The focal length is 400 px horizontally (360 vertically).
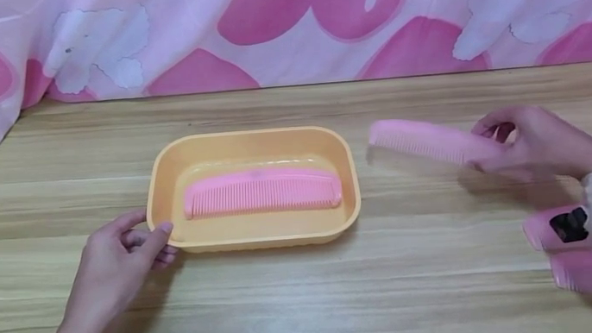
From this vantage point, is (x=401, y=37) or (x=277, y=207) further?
(x=401, y=37)

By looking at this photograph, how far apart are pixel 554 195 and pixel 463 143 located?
0.136 m

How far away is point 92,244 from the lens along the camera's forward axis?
38.3 cm

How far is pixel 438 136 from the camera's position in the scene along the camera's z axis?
51.5 centimetres

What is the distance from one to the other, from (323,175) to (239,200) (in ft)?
0.367

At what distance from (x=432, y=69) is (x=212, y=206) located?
41.0cm

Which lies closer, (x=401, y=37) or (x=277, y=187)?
(x=277, y=187)

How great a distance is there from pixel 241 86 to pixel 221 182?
203 millimetres

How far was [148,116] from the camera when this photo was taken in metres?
0.614

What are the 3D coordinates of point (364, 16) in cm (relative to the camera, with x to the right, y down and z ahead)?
(9.3, -22.8, 53.7)

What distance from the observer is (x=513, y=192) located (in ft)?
1.733

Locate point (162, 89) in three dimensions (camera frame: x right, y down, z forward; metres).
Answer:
(-0.211, -0.134, 0.616)

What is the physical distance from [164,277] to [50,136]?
0.311 meters

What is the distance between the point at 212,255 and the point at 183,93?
11.63 inches

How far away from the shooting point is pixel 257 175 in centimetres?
51.9

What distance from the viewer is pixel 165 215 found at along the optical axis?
513mm

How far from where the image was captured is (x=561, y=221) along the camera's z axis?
443 mm

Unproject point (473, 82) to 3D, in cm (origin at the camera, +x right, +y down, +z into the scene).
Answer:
(27.2, -14.5, 62.2)

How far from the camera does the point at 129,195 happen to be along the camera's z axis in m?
0.527

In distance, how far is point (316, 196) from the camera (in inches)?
20.12
